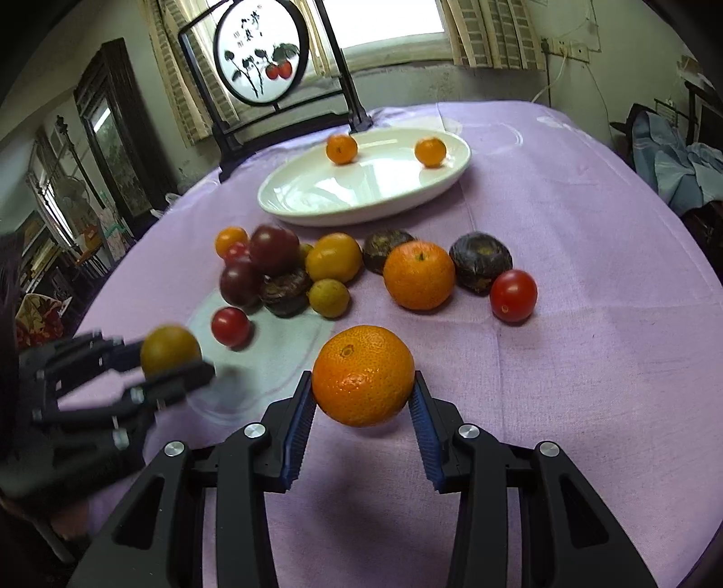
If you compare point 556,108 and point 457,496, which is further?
point 556,108

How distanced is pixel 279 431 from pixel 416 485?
7.1cm

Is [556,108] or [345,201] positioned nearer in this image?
[345,201]

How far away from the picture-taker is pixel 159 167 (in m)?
1.20

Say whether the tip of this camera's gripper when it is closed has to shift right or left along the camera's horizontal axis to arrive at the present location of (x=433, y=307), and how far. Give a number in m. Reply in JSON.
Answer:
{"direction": "right", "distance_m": 0.041}

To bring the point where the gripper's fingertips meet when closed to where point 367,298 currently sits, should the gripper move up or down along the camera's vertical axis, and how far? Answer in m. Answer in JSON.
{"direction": "up", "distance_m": 0.043}

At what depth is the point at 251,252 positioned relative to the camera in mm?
191

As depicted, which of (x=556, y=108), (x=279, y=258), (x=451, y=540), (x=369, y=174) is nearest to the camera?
(x=451, y=540)

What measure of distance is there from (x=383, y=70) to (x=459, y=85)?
305 mm

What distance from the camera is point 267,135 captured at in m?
0.54

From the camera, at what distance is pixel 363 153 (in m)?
0.37

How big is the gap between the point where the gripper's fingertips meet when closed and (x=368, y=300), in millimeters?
74

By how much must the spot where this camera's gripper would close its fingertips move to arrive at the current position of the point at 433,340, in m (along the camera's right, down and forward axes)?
(0.039, -0.018, 0.027)

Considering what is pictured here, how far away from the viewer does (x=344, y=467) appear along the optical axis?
0.12m

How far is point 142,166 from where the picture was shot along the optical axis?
3.488 ft

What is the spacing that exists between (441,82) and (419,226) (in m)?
1.02

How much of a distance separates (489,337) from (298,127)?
59.3 centimetres

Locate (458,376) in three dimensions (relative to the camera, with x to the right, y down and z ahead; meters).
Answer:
(0.050, 0.036, 0.137)

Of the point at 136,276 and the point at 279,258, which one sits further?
the point at 136,276

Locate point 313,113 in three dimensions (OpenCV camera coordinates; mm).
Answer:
(-220, -863, 1004)

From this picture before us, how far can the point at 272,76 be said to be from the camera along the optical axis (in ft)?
1.33

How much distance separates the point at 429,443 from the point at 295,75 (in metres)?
0.60

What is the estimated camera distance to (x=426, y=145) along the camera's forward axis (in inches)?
10.73

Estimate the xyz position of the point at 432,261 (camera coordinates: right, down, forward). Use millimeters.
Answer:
(40, -26, 155)

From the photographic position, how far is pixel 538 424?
4.16 inches

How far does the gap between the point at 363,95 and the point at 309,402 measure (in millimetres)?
1220

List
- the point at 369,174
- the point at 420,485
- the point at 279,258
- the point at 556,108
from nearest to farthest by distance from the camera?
the point at 420,485
the point at 279,258
the point at 369,174
the point at 556,108
